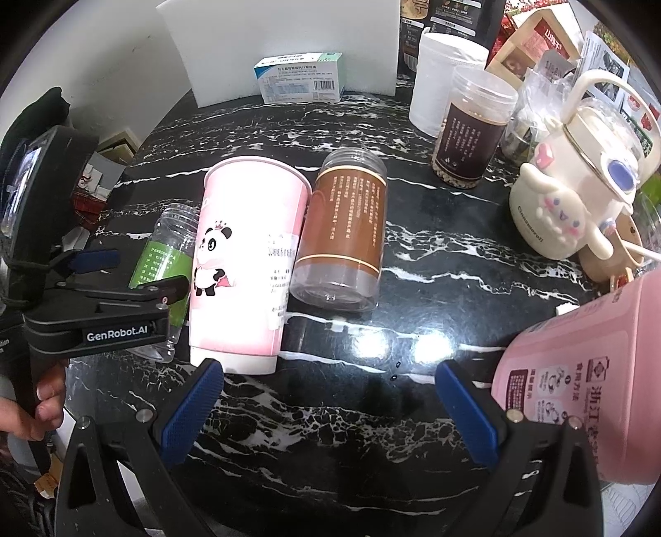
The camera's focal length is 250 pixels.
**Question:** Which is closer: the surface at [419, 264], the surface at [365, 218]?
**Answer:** The surface at [365, 218].

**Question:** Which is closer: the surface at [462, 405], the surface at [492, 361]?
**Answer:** The surface at [462, 405].

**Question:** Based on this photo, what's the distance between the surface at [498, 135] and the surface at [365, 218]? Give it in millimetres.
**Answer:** 153 mm.

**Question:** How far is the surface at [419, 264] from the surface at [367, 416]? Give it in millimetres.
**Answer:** 130 mm.

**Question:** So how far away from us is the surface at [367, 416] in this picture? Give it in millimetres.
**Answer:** 170 mm.

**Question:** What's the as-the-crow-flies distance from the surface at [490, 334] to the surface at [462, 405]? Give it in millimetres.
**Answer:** 131 mm.

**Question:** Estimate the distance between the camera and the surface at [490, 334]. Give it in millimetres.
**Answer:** 180 mm.

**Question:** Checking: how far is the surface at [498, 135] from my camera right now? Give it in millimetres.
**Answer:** 157 mm.

